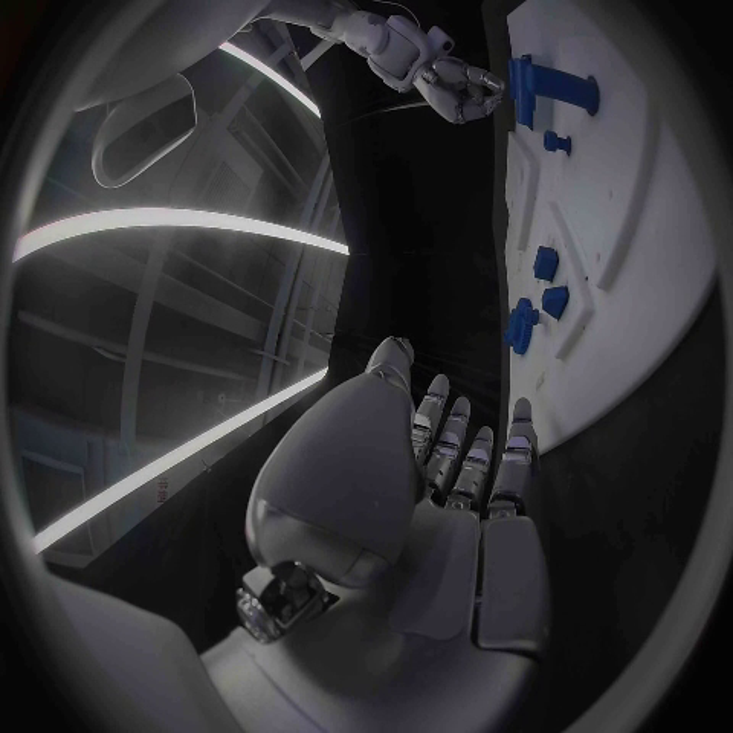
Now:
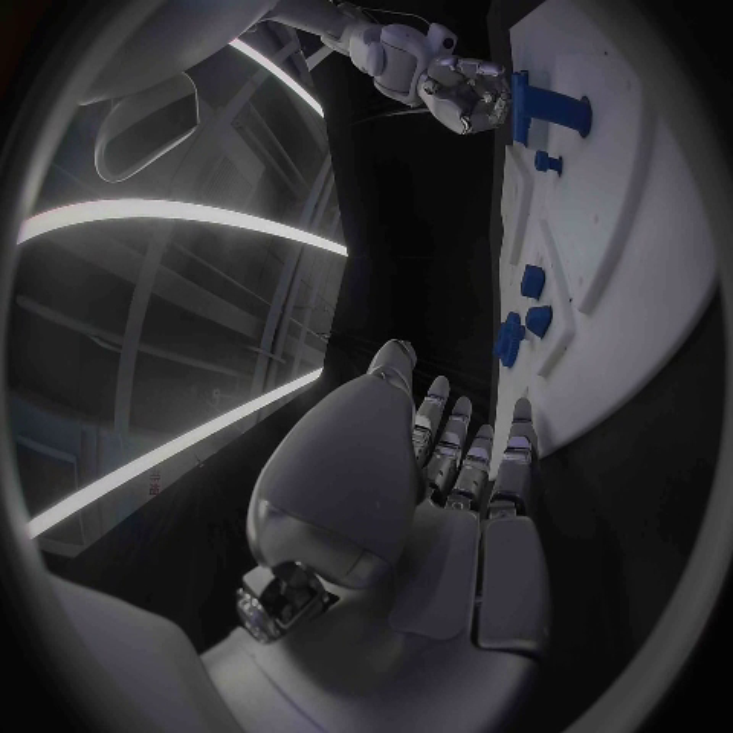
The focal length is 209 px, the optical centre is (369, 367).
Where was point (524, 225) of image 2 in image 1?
[531, 209]
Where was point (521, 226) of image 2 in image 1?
[528, 211]
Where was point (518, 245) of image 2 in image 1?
[526, 229]
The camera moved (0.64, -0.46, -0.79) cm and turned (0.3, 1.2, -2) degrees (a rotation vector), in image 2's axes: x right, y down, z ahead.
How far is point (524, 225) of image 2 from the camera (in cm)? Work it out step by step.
Match in image 1: (531, 209)
Lens distortion: too large to triangulate
Depth ≈ 17.8 cm
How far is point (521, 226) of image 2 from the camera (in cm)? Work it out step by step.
Match in image 1: (528, 211)
Lens distortion: too large to triangulate
Depth ≈ 18.2 cm
